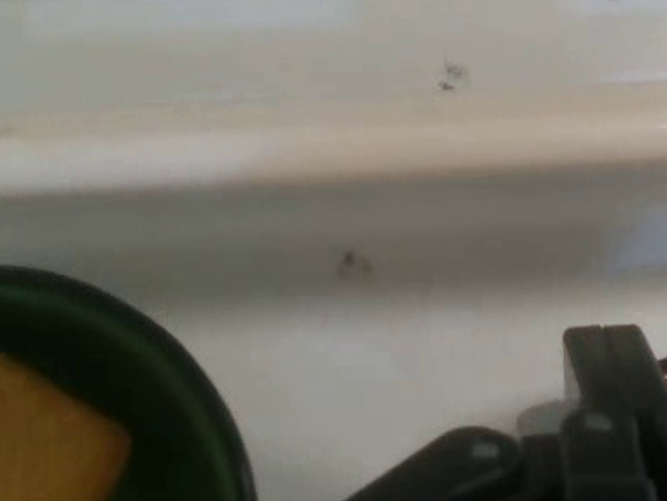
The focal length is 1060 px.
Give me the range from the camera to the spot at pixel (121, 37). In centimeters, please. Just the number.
38.4
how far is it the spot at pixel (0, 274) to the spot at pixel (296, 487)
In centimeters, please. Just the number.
11.0
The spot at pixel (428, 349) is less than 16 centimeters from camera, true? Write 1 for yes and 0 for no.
0
